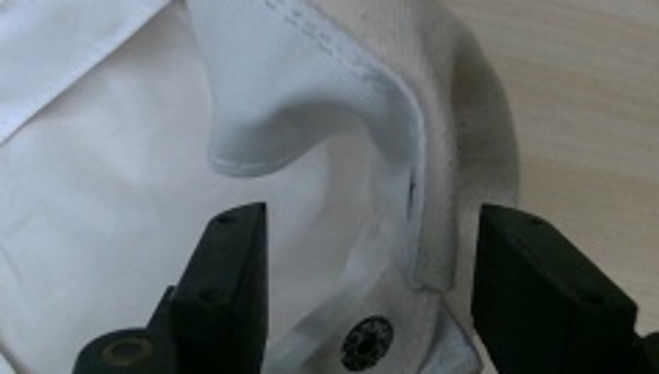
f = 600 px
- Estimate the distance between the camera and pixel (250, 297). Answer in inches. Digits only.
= 3
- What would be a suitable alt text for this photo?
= A pale, stitched fabric item lies folded on a light wood-look surface, seen past a dark gripper.
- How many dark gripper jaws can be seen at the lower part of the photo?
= There are two dark gripper jaws.
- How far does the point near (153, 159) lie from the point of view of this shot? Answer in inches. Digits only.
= 8
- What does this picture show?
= It shows a close-up of off-white fabric with a curled, stitched edge and a dark round patterned spot, with black gripper parts in the foreground.
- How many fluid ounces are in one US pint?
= 16 US fluid ounces
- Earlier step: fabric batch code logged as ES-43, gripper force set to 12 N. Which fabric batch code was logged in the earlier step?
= The fabric batch code logged was ES-43.
